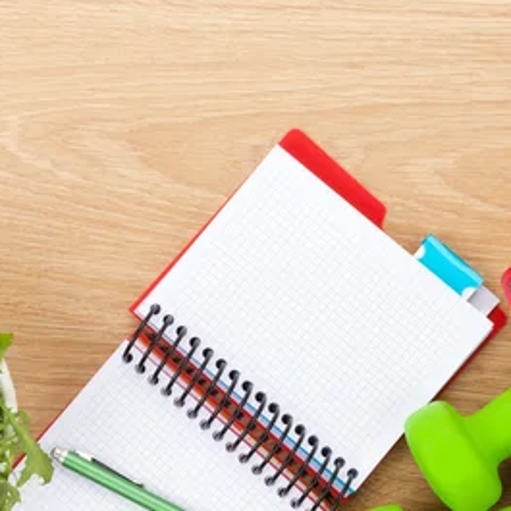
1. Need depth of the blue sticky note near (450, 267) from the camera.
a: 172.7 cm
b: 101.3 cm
b
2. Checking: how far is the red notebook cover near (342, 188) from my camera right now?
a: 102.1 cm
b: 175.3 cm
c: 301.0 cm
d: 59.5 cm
a
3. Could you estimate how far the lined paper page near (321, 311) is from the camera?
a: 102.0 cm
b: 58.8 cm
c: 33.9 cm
a
